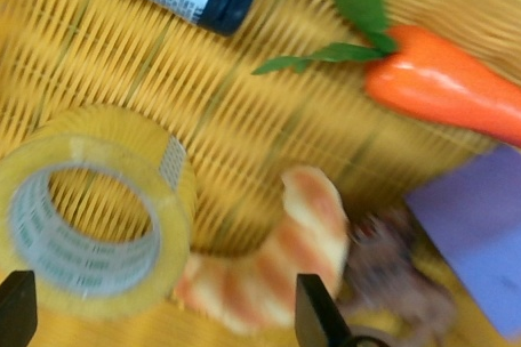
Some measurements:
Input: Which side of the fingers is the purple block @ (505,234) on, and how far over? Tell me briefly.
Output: 15.0cm right to line up with the purple block @ (505,234).
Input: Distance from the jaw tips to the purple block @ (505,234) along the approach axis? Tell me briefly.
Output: 3.5cm forward.
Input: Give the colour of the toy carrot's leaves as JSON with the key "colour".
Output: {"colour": "green"}
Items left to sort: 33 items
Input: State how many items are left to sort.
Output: There are 33 items left to sort.
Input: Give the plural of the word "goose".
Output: The plural of "goose" is "geese".
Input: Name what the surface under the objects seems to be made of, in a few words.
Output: Woven wicker or bamboo
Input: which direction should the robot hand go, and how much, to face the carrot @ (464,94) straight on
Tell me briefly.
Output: Slide 13.9cm right and 6.8cm up.
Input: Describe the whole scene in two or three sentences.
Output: Several objects lie on a yellow woven surface, including a roll of tape, a toy carrot, a curved croissant-like toy and a flat-sided purple item. A brownish figure sits near the croissant, and part of a dark cylindrical item with a label shows at the top. Dark gripper tips are visible at the bottom of the slightly blurry picture.
